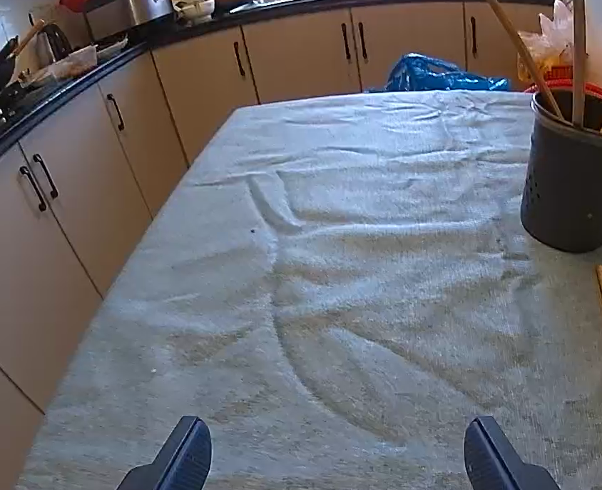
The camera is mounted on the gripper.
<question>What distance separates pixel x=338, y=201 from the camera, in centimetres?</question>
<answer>Pixel x=338, y=201 sits about 37.7cm away.</answer>
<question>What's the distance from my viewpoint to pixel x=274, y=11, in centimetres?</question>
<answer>133.5cm from the camera.</answer>
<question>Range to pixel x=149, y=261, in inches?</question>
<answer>It's about 14.1in away.</answer>
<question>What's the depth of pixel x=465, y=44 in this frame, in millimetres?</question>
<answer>Looks like 1293mm.</answer>
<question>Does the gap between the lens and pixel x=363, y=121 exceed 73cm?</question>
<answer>nope</answer>
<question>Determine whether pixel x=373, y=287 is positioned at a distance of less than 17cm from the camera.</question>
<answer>nope</answer>
